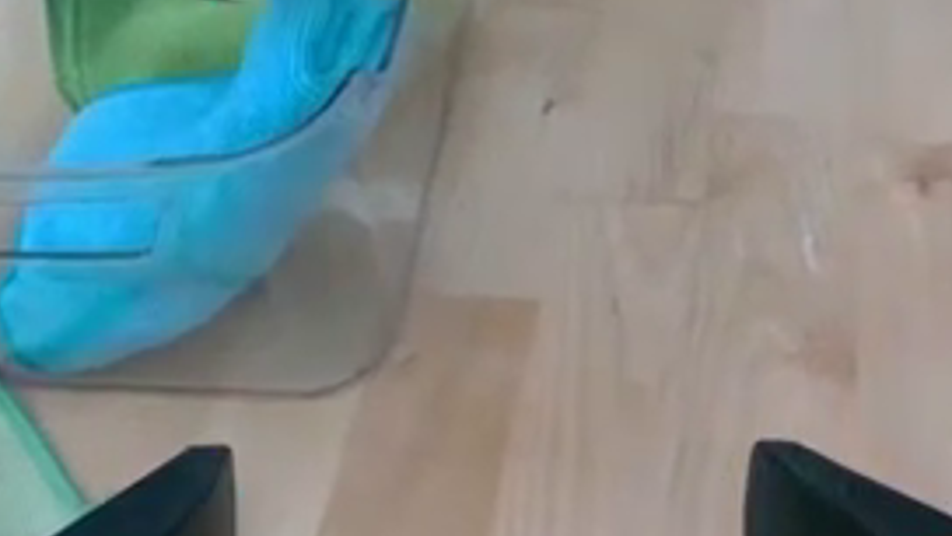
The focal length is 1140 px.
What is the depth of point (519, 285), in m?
0.360
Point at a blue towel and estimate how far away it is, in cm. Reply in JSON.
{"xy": [131, 264], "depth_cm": 33.7}
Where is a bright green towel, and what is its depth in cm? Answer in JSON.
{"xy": [141, 33], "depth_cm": 42.4}
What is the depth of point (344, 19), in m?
0.327
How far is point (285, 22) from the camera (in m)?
0.330
